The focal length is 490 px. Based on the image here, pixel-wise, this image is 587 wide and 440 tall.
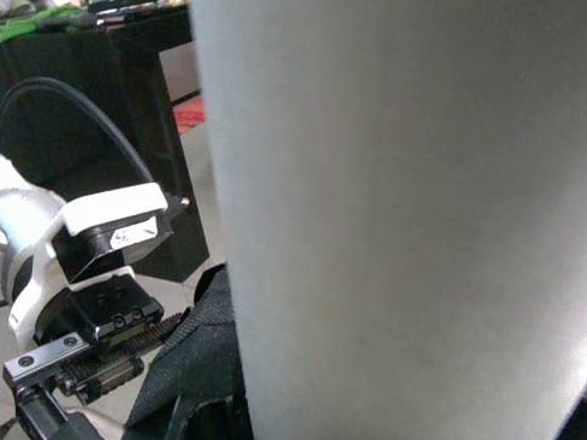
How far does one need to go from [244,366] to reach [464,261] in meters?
0.030

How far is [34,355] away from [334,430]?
22.2cm

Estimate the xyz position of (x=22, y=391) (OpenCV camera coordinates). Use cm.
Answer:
(-12.3, 7.8, 23.1)

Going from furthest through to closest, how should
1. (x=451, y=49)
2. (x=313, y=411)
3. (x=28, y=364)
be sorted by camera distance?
(x=28, y=364)
(x=313, y=411)
(x=451, y=49)

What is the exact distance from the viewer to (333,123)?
4.1cm

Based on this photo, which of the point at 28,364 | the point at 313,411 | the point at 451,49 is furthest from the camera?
the point at 28,364

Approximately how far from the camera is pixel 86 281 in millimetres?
241

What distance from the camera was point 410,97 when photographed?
0.125 ft

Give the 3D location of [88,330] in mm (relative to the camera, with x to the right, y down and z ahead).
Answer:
(-96, 51, 235)

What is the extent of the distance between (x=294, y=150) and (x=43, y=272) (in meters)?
0.225

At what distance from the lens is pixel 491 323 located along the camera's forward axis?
48mm

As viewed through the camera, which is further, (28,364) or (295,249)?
(28,364)

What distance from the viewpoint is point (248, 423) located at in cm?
6.4

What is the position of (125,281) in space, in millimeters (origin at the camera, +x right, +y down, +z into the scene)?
(-85, 31, 254)

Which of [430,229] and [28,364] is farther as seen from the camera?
[28,364]

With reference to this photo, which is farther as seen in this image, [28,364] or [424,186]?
[28,364]

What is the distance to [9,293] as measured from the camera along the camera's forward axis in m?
0.274

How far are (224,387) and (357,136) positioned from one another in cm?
3.9

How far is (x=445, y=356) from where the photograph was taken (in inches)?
2.02

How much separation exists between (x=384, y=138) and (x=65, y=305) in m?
0.238

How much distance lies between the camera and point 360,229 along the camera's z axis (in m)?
0.045

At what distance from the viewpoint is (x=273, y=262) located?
2.07 inches

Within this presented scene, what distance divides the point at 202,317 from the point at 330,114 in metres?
0.044
